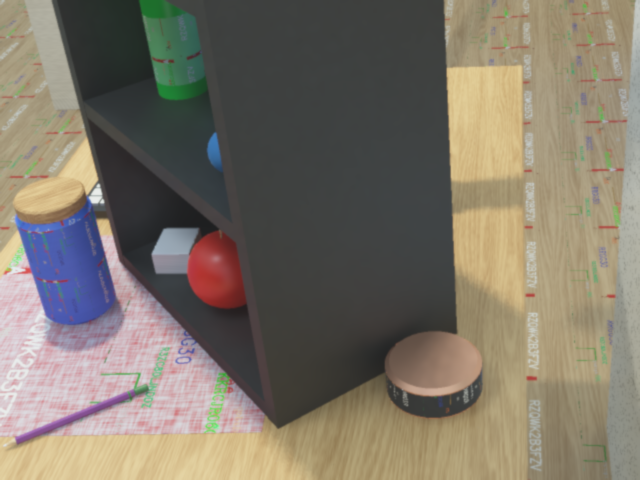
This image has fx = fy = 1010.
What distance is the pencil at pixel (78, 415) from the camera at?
It's 91.3 centimeters away.
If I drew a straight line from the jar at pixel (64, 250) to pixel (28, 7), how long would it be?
About 227.8 centimeters, straight-line.
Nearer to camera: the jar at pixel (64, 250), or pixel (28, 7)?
It's the jar at pixel (64, 250).
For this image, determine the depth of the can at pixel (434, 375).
I'd estimate 86.4 centimeters.
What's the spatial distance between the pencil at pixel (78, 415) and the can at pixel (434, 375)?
Around 32.3 centimeters.
